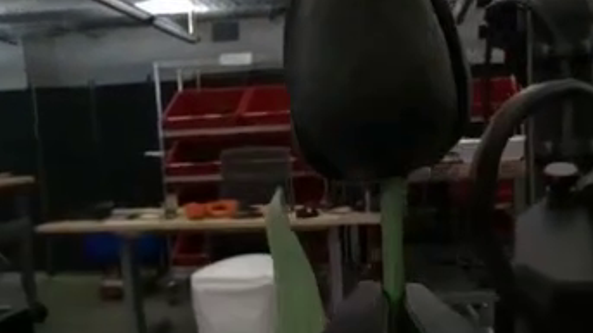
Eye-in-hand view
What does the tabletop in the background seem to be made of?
Light-coloured wood
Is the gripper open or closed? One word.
Closed
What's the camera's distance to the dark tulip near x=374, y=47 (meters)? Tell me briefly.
About 0.09 m from the camera.
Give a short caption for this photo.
Dark tulip held up in a workshop
